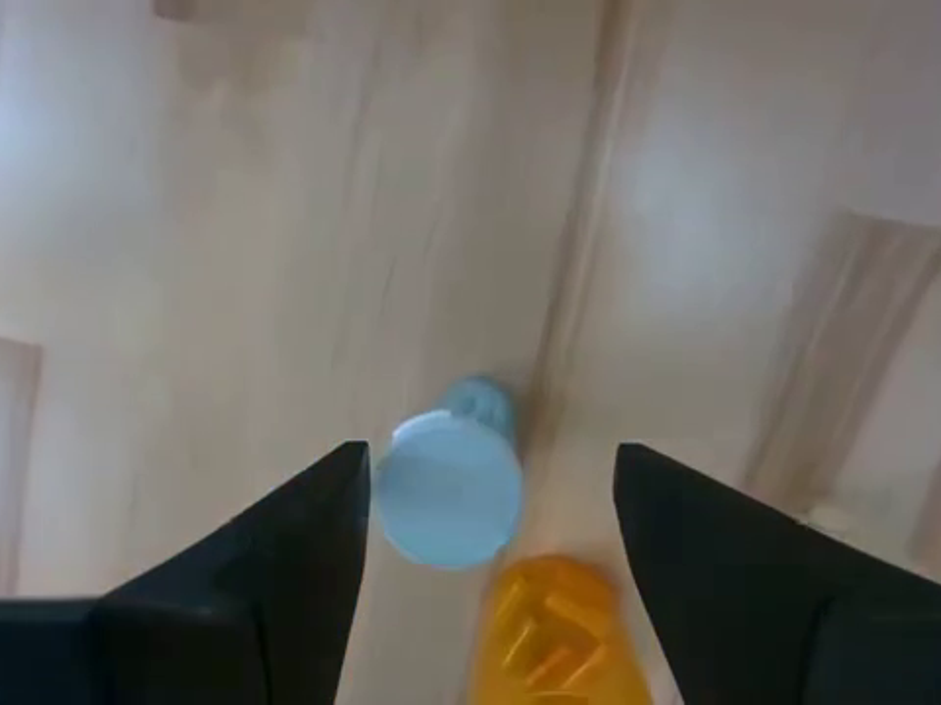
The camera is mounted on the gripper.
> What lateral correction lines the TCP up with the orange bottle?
Approximately 1.9 cm to the right.
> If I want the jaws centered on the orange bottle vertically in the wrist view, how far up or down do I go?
It's 6.8 cm down.
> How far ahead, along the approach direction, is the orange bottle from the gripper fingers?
Something like 2.5 cm.
